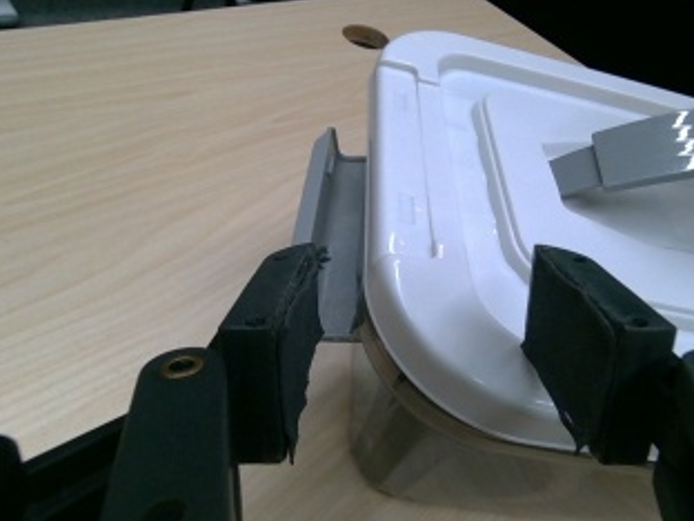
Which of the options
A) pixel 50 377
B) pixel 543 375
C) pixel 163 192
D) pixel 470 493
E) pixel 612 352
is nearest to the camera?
pixel 612 352

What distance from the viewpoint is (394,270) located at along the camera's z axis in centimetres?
11.4

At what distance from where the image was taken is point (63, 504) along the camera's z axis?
0.211ft

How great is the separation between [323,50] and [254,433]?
0.445 meters

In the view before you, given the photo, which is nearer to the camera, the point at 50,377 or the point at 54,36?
the point at 50,377

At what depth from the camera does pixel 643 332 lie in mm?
66

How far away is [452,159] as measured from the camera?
6.39 inches

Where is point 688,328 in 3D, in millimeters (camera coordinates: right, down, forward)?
(105, 21, 140)

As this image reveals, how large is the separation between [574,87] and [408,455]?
17.1 centimetres

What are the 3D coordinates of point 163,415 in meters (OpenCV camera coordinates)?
(-0.023, 0.019, 0.062)

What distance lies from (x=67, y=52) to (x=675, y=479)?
0.450 meters

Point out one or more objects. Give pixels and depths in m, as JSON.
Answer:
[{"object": "grey latch", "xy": [332, 217], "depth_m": 0.181}]

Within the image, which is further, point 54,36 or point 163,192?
point 54,36

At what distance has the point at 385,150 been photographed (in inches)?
6.13

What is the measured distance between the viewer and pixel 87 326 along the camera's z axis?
245mm

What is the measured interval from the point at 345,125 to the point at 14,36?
0.837 ft

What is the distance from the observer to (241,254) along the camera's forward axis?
0.950ft

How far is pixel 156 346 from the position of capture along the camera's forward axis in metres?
0.244
